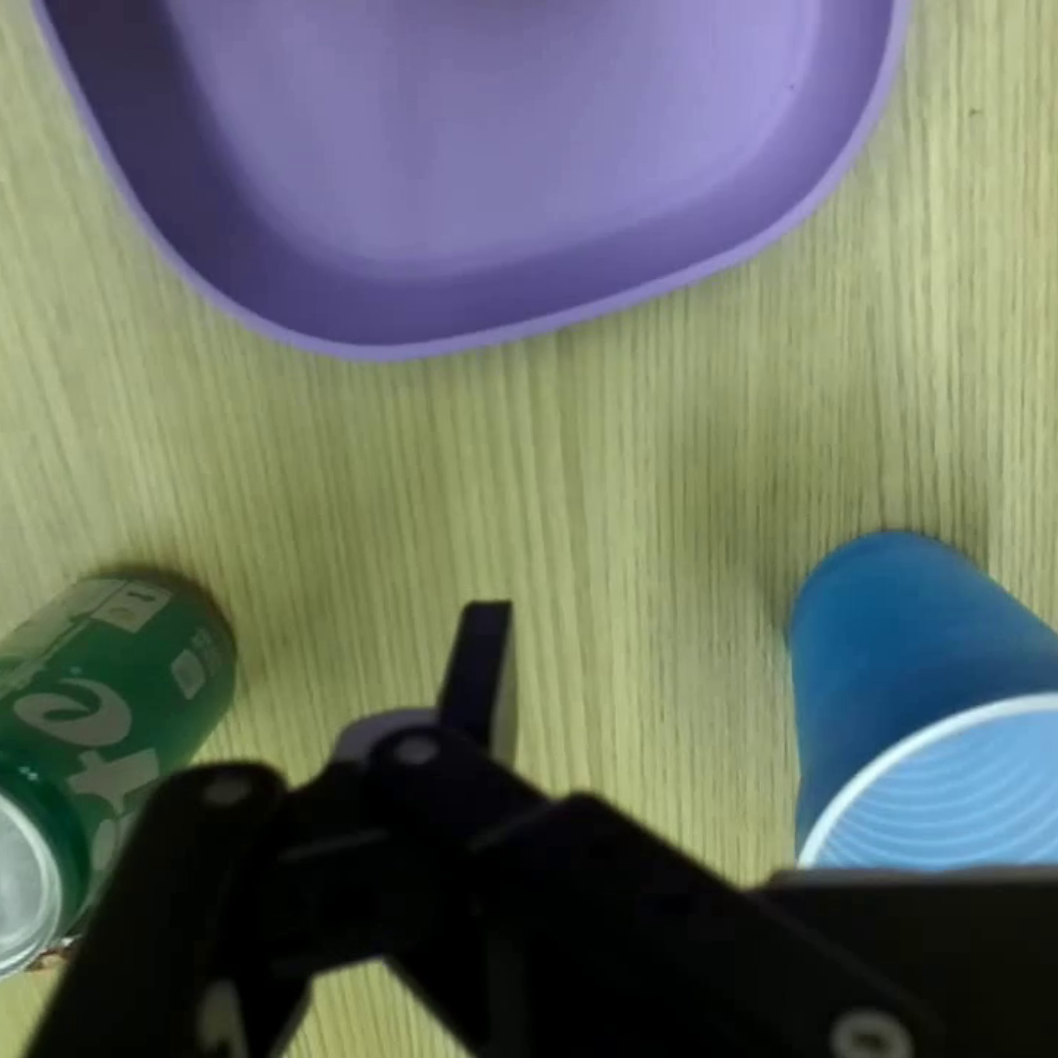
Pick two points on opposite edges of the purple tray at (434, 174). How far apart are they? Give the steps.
Real span ≈ 16.0 cm
Edge pixels: (118, 180), (836, 180)
Apparent span = 836 - 118 = 718 px
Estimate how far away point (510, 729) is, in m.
0.144
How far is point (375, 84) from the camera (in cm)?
26.3
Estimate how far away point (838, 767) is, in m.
0.200
